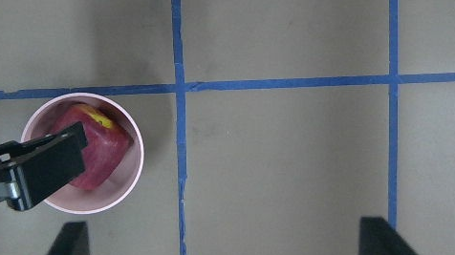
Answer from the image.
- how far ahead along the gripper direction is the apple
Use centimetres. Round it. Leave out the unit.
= 28
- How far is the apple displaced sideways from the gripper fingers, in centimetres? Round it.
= 9 left
